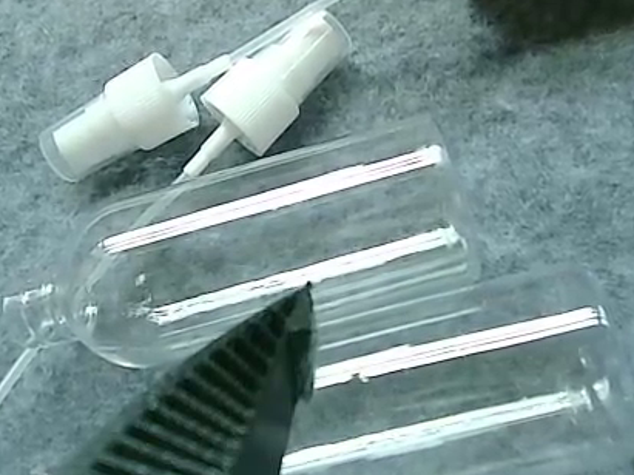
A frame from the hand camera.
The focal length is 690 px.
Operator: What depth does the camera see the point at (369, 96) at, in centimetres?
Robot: The depth is 19.7 cm.
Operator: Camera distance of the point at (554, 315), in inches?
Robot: The depth is 6.7 in.
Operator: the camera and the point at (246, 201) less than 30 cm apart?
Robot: Yes
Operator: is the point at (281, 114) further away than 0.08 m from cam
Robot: Yes
